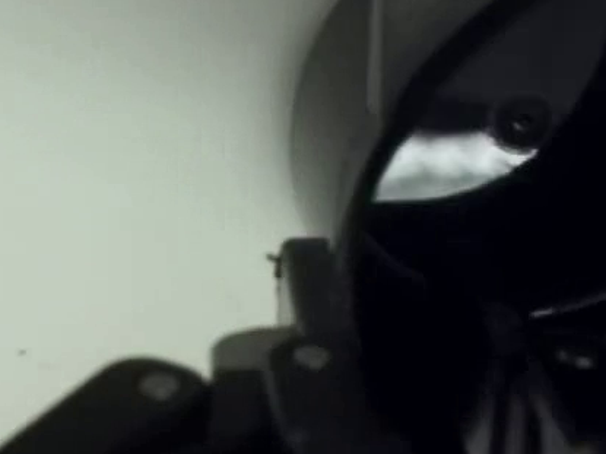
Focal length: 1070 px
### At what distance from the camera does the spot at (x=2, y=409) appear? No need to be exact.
roughly 265 millimeters

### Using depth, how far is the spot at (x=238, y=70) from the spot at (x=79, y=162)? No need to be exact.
roughly 42 millimeters

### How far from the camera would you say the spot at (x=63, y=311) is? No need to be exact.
roughly 256 millimeters

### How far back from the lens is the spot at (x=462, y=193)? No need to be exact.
roughly 236 millimeters

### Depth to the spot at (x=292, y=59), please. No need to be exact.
roughly 239 millimeters

